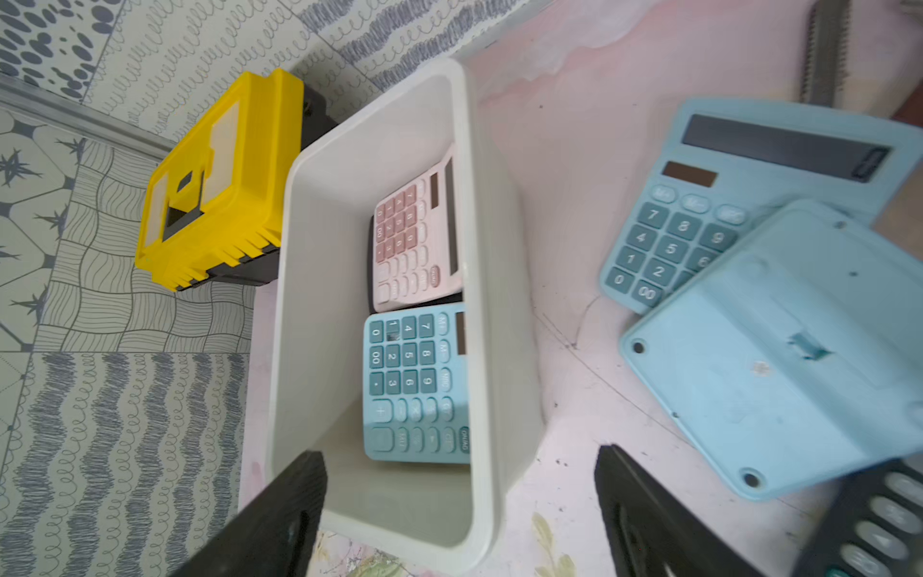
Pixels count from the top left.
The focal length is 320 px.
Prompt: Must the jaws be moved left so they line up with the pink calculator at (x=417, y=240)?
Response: yes

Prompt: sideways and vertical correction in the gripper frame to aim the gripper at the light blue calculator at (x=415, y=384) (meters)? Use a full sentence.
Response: Aligning the claw with the light blue calculator at (x=415, y=384) in the gripper's own frame takes 0.037 m to the left and 0.107 m down.

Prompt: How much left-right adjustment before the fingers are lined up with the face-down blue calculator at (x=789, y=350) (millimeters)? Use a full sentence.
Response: The lateral move that lines the hand up with the face-down blue calculator at (x=789, y=350) is 185 mm to the right.

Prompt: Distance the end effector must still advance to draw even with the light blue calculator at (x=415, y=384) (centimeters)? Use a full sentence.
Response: Along the tool axis, the light blue calculator at (x=415, y=384) sits beyond the tool tip by 14.6 cm.

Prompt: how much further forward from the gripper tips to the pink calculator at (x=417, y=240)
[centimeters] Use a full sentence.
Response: In the gripper's forward direction, the gap from the tips to the pink calculator at (x=417, y=240) measures 22.9 cm.

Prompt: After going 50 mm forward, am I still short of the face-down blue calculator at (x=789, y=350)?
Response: yes

